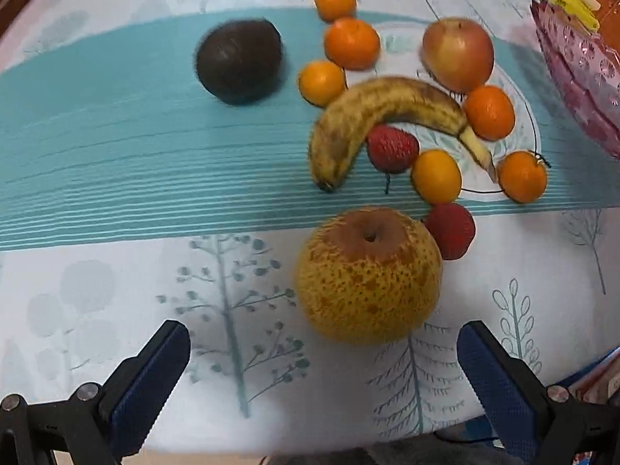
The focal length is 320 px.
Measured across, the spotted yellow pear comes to 73 millimeters.
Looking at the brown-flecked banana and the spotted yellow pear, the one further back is the brown-flecked banana.
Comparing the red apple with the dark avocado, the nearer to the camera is the dark avocado.
